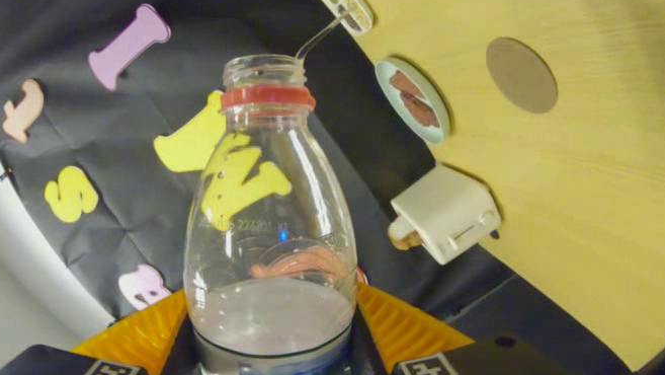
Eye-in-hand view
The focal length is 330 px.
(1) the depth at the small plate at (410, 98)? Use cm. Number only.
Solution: 58.0
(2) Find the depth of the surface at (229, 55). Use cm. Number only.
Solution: 75.8
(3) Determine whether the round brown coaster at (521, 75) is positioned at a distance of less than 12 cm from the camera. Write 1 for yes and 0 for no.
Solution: 0
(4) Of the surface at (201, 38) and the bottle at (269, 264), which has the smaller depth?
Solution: bottle at (269, 264)
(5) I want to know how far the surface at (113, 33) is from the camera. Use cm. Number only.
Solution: 71.9
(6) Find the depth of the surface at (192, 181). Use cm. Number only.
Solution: 88.3
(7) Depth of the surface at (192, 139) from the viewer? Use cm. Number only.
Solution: 84.0
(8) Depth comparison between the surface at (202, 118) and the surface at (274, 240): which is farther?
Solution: surface at (202, 118)
